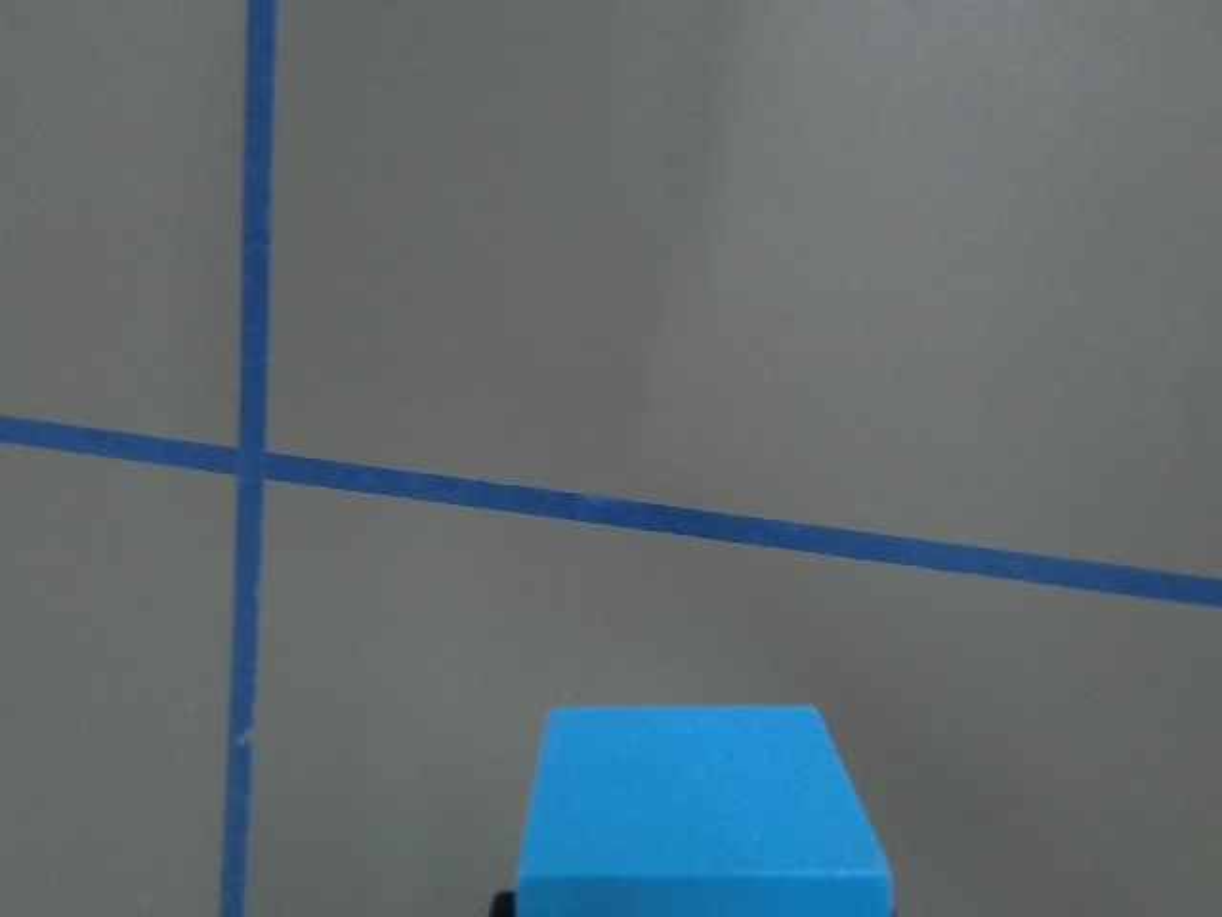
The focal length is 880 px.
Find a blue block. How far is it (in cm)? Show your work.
Location: (669, 810)
Opposite edges: (529, 811), (862, 811)
Apparent size = 862 - 529 = 333 px
Actual size: about 4.9 cm
Depth = focal length * actual size / apparent size = 880 * 4.9 / 333 = 12.9 cm
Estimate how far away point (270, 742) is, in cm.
33.3
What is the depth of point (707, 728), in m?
0.152
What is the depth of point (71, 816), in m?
0.343
